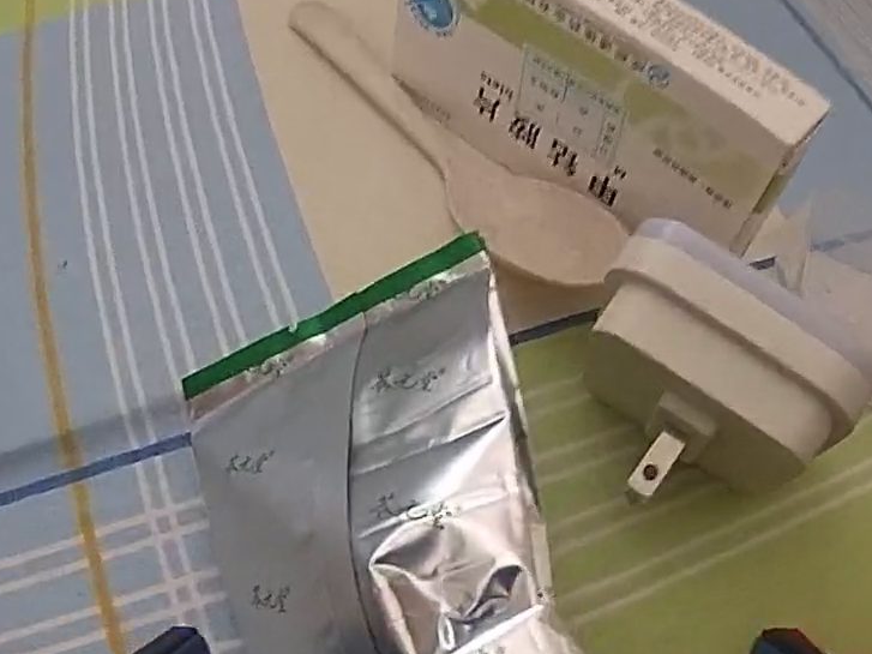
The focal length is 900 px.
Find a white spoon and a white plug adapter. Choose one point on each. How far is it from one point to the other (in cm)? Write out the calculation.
White spoon: at (542, 229), depth ≈ 24.4 cm
White plug adapter: at (735, 376), depth ≈ 17.9 cm
Gap in the image plane ≈ 5.6 cm
Depth gap = 24.4 - 17.9 = 6.5 cm
Total distance = sqrt(gap in the image plane^2 + depth gap^2) = sqrt(5.6^2 + 6.5^2) = 8.6 cm
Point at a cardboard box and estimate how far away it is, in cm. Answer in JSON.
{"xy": [542, 51], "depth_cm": 21.8}
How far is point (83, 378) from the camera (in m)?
0.211
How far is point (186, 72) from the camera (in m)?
0.263
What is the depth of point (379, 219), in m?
0.248
